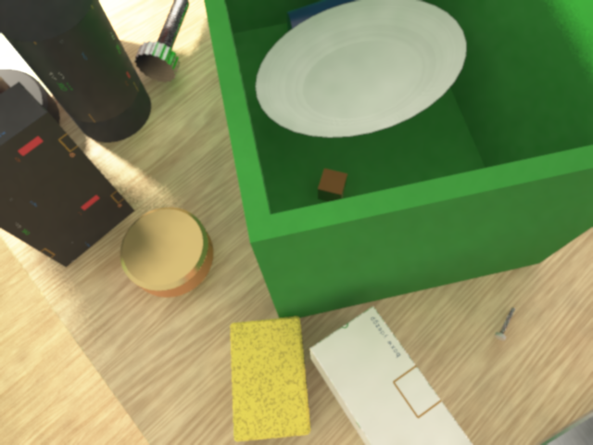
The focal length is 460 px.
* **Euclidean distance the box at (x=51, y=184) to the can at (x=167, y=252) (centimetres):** 11.5
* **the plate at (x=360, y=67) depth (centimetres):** 46.9
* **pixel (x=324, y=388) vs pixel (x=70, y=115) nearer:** pixel (x=324, y=388)
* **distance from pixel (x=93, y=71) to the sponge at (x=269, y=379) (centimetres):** 32.5
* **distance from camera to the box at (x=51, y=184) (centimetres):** 38.2
